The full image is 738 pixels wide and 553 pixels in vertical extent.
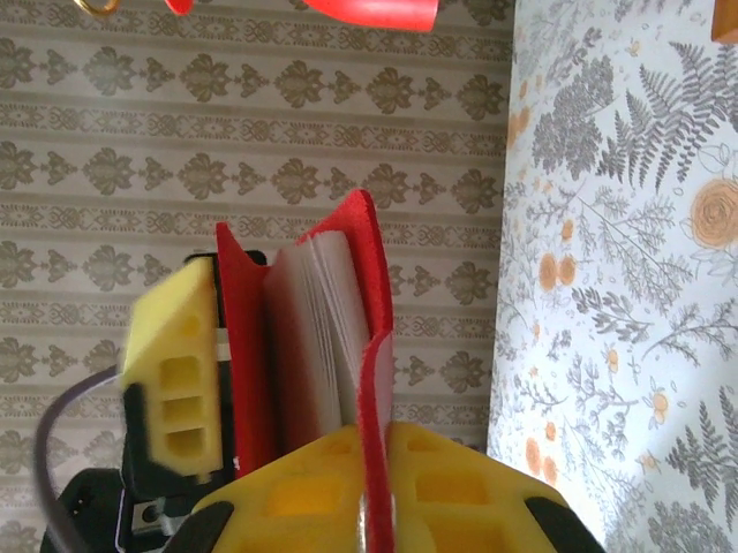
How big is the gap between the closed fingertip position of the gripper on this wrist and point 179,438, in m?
0.071

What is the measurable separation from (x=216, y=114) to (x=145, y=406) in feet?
2.028

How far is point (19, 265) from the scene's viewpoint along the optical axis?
2.141ft

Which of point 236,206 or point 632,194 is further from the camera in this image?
point 236,206

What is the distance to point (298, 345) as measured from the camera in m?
0.121

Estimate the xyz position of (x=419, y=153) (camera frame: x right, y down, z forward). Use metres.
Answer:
(0.071, -0.185, 0.681)

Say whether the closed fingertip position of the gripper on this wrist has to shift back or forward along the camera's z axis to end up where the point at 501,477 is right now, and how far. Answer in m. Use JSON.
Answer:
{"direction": "back", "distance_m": 0.025}

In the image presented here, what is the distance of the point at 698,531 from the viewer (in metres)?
0.268

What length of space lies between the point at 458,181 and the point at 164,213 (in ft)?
1.450

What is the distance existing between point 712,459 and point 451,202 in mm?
490

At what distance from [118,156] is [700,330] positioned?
0.714 metres

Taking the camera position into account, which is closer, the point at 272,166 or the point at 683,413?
the point at 683,413

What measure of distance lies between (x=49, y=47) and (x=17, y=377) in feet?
1.578

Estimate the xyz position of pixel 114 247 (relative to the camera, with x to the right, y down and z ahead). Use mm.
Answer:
(-380, -43, 659)

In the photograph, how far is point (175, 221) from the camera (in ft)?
2.173

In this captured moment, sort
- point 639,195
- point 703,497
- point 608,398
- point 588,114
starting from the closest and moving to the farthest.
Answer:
point 703,497
point 639,195
point 608,398
point 588,114

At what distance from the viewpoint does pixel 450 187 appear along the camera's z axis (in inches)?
27.11

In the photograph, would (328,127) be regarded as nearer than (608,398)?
No

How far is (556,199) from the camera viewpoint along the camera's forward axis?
18.14 inches

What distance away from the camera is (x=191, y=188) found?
2.166 feet

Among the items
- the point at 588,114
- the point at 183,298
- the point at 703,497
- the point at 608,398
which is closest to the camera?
the point at 183,298

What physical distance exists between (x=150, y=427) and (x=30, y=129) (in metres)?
0.714

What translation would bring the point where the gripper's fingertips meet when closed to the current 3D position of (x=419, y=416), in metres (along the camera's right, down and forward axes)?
(0.073, 0.187, 0.620)

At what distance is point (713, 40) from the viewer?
25.0cm

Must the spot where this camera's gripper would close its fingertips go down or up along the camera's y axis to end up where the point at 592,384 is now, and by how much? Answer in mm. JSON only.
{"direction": "down", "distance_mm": 57}

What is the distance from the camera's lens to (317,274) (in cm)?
11.5

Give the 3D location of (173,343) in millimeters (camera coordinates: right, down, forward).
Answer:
(-55, 19, 123)
